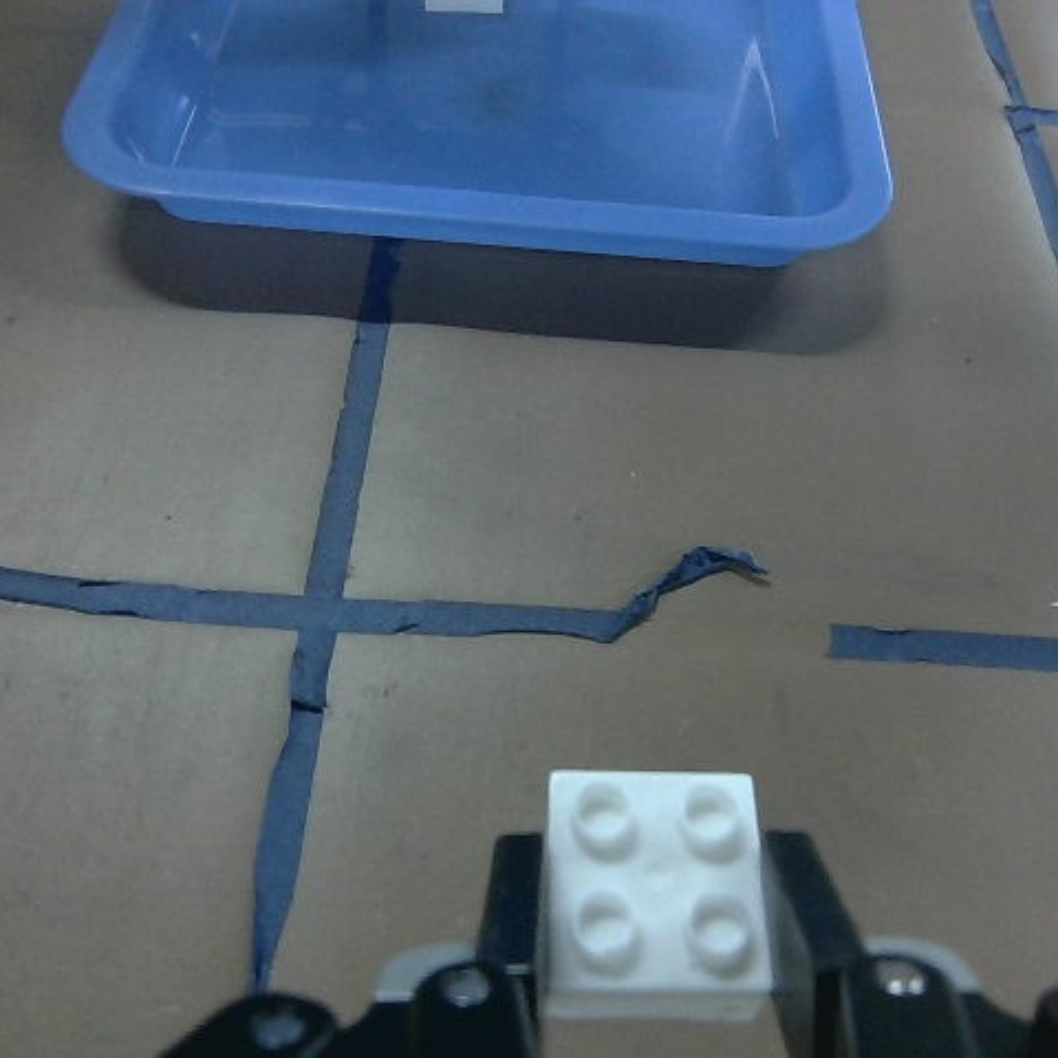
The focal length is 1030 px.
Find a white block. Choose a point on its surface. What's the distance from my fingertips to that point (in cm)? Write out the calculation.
Where the fingertips would meet: pixel (652, 898), depth ≈ 16.0 cm
White block: pixel (653, 891), depth ≈ 14.4 cm
Ahead = object depth - fingertip depth = 14.4 - 16.0 = -1.6 cm
Right of the fingertips ≈ -0.1 cm
Down from the fingertips ≈ -0.7 cm
Total distance = √(ahead² + right² + down²) = √((-1.6)² + (-0.1)² + (-0.7)²) = 1.7 cm
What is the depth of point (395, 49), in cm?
40.4
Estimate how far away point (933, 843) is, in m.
0.25
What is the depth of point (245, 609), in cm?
26.8
